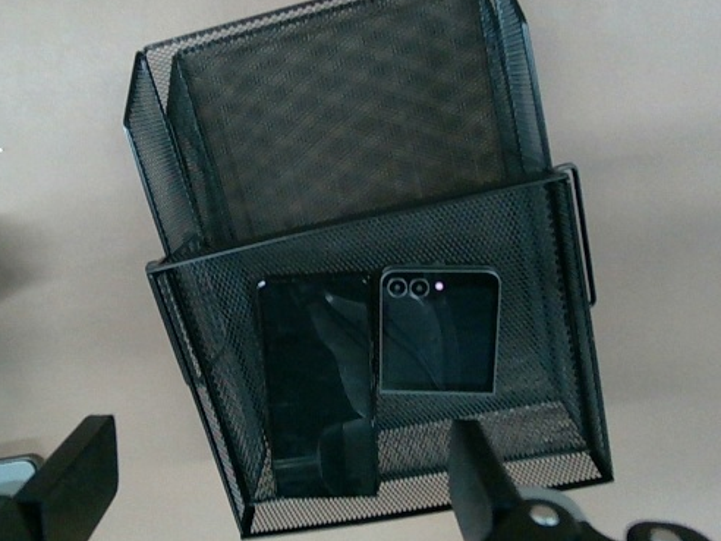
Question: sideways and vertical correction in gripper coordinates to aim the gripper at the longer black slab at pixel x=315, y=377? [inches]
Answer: right by 0.2; down by 2.4

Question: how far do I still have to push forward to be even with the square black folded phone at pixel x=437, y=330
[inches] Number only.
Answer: 7.0

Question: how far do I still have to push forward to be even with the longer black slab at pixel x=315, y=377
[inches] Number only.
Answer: 7.7

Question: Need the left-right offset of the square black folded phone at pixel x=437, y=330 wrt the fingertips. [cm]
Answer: right by 8.0

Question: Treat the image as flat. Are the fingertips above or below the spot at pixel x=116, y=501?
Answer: above

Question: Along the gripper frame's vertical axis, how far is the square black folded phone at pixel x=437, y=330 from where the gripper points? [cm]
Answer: down by 2.4

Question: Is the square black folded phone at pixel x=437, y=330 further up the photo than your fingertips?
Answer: yes

